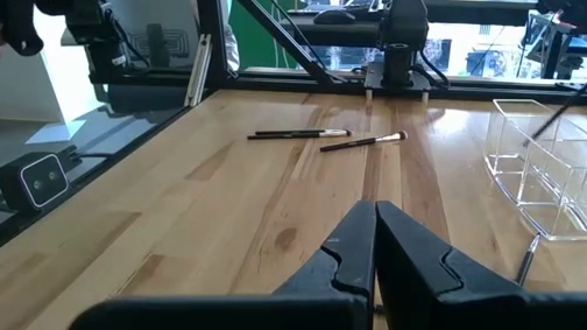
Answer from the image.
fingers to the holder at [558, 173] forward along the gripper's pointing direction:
33.1 cm.
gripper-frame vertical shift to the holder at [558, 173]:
13.5 cm down.
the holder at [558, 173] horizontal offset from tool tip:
25.3 cm right.
